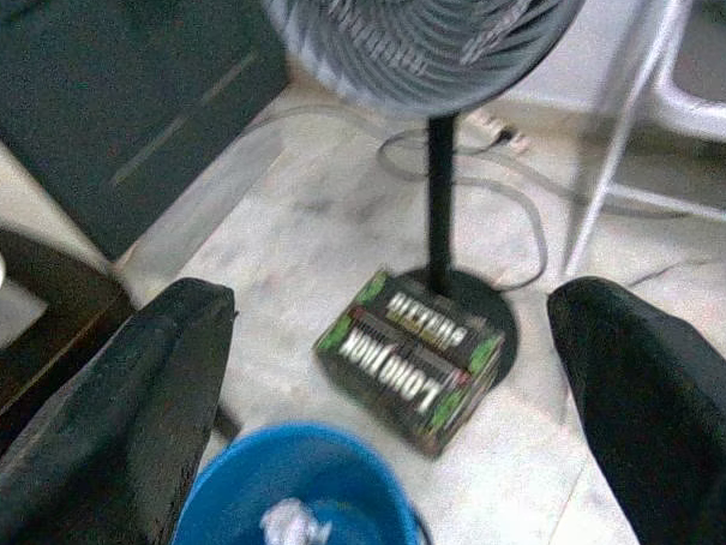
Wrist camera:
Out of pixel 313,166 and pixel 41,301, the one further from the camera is pixel 313,166.
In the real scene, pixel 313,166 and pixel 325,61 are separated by 30 in, point to point.
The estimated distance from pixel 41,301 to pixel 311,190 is 28 in.
